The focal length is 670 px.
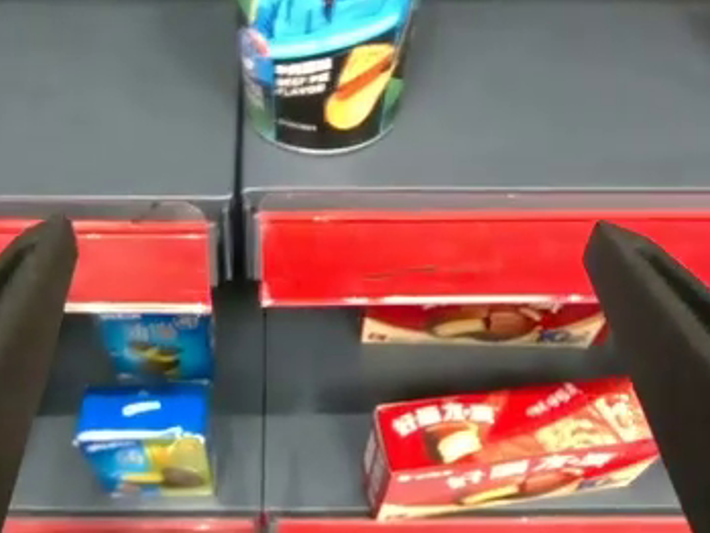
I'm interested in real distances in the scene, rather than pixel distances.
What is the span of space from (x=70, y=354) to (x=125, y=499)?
0.511ft

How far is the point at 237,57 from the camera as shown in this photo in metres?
0.321

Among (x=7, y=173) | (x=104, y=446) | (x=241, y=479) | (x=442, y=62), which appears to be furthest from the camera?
(x=241, y=479)

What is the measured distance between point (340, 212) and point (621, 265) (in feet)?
0.532

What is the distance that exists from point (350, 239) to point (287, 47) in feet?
0.258

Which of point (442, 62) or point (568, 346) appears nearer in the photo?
point (442, 62)

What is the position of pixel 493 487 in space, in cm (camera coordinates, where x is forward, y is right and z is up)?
(55.6, 10.9, -17.8)

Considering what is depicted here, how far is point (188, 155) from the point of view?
0.918 feet

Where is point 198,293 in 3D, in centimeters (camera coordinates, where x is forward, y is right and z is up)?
(27.3, -6.6, -1.1)

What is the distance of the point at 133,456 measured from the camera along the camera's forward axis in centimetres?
49.5

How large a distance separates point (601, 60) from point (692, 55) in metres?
0.045

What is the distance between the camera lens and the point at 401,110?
1.003 feet

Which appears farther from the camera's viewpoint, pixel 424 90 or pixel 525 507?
pixel 525 507

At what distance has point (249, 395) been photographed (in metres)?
0.634

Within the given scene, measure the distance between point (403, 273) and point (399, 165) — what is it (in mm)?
46

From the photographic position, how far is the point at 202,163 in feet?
0.914

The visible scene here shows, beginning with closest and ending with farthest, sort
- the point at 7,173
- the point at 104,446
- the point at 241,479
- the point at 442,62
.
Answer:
the point at 7,173 < the point at 442,62 < the point at 104,446 < the point at 241,479

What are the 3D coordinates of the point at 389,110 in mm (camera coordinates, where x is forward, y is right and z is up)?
(288, 14, 67)

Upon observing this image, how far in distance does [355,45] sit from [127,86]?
0.117 m

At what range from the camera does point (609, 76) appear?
32.6 centimetres

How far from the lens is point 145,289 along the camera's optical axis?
0.270 metres

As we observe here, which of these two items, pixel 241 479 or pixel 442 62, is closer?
pixel 442 62

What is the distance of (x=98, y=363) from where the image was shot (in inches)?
24.65
